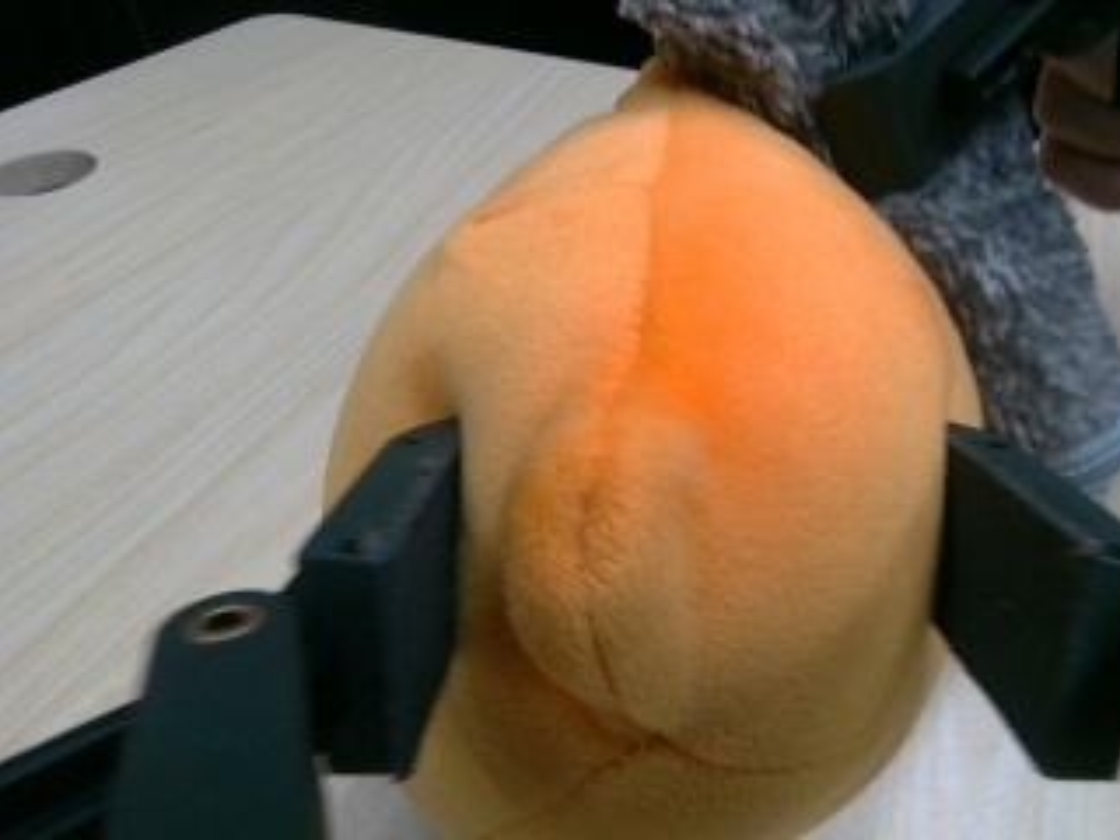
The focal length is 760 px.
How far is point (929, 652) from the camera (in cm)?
9.6
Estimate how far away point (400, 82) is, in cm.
45.1
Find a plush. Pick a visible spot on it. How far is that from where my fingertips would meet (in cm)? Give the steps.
Where the fingertips would meet: at (691, 470), depth ≈ 11.4 cm
Plush: at (708, 351), depth ≈ 7.9 cm
Ahead = object depth − fingertip depth = 7.9 − 11.4 = -3.5 cm
Right of the fingertips ≈ -0.1 cm
Down from the fingertips ≈ -1.5 cm
Straight-line distance = √(ahead² + right² + down²) = √((-3.5)² + (-0.1)² + (-1.5)²) = 3.8 cm
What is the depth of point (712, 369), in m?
0.079
